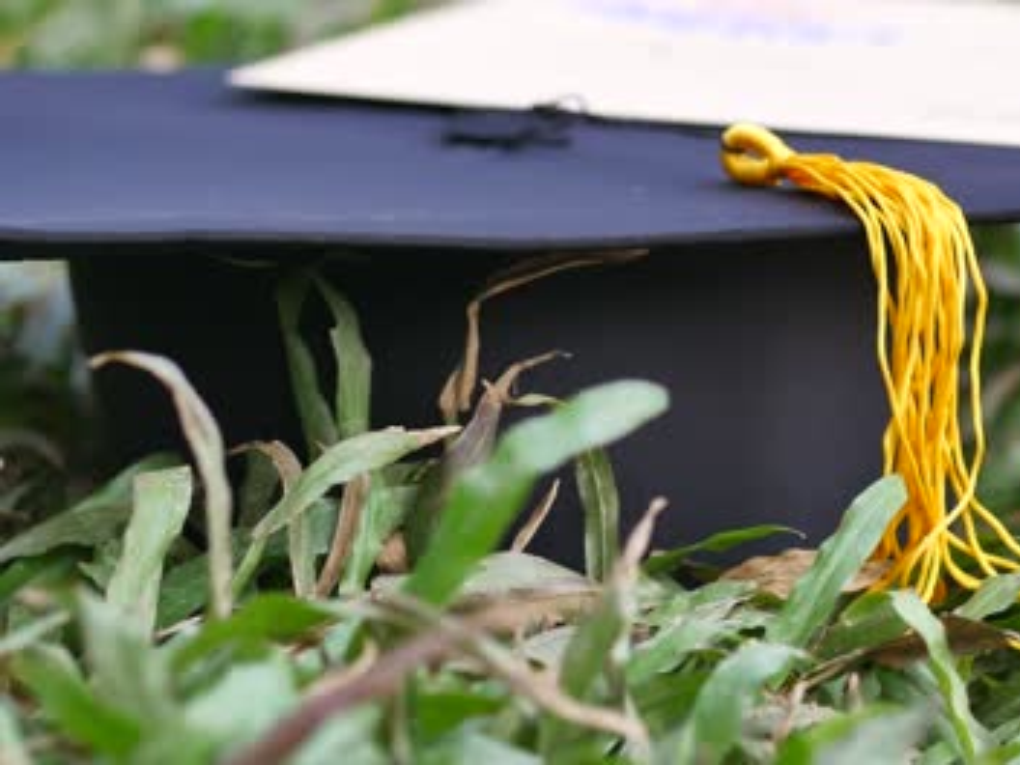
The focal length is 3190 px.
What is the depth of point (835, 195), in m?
0.733
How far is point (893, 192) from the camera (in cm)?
72.5
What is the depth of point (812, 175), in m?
0.735
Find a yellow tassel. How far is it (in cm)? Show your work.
Pixel: (920, 369)
Edge pixels: (844, 160), (1018, 647)
Size in the image = sqrt((1018 - 844)^2 + (647 - 160)^2) = 517 px
True size: about 11.8 cm
Depth = focal length * true size / size in the image = 3190 * 11.8 / 517 = 72.8 cm
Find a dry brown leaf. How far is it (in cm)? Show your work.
Pixel: (792, 572)
Edge pixels: (722, 575), (885, 572)
Size in the image = sqrt((885 - 722)^2 + (575 - 572)^2) = 163 px
True size: about 3.8 cm
Depth = focal length * true size / size in the image = 3190 * 3.8 / 163 = 74.4 cm
